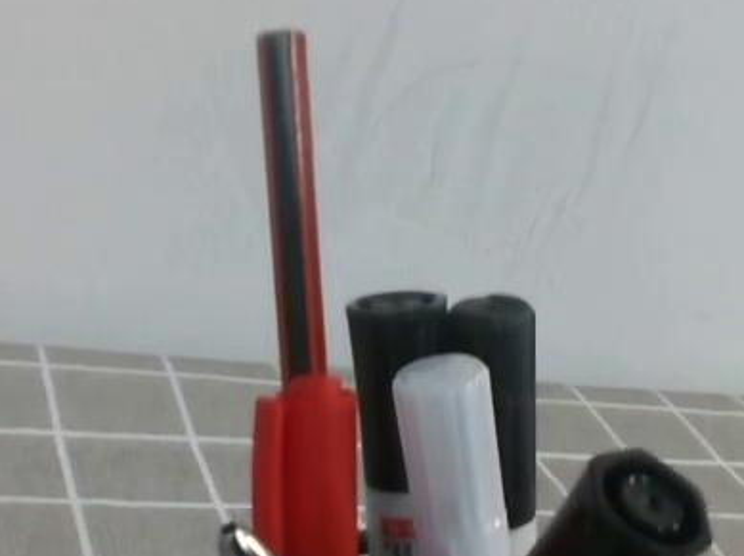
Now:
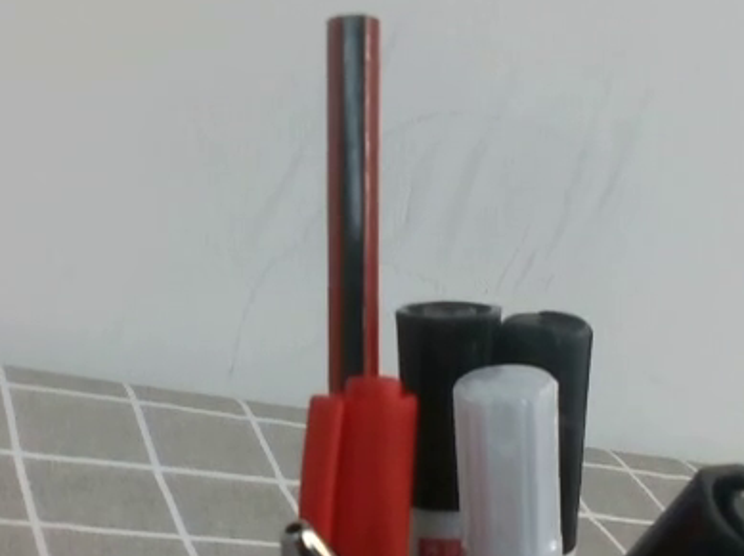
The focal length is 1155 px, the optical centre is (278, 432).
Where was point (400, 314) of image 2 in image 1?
[350, 309]
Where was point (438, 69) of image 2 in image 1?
[450, 24]
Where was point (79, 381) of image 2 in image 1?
[118, 357]
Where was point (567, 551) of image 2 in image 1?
[518, 524]
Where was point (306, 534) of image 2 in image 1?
[240, 534]
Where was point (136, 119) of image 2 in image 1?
[151, 100]
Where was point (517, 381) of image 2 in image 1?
[449, 372]
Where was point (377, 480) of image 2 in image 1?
[320, 474]
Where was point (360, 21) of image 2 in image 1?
[287, 37]
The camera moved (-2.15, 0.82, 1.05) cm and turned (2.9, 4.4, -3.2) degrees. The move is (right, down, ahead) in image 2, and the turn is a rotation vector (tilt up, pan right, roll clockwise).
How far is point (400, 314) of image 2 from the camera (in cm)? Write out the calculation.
In image 1: (350, 309)
Lens distortion: small
Corrected for the turn = (350, 309) rotated by (-2.9, -4.4, 3.2) degrees = (266, 370)
Disparity in x = 266 - 400 = -134 px
Pixels from centre = 266 - 278 = -12 px
Depth = (focal length × move right - pixels from centre × move ahead) / disparity = (1155 × (-2.15) - (-12) × 1.05) / (-134) = (-2483.25 - (-12.6)) / (-134) = -2470.65 / (-134) = 18.4 cm
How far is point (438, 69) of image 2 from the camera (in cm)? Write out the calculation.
In image 1: (450, 24)
Lens distortion: small
Corrected for the turn = (450, 24) rotated by (-2.9, -4.4, 3.2) degrees = (378, 99)
Disparity in x = 378 - 438 = -60 px
Pixels from centre = 378 - 278 = 100 px
Depth = (focal length × move right - pixels from centre × move ahead) / disparity = (1155 × (-2.15) - 100 × 1.05) / (-60) = (-2483.25 - 105) / (-60) = -2588.25 / (-60) = 43.1 cm
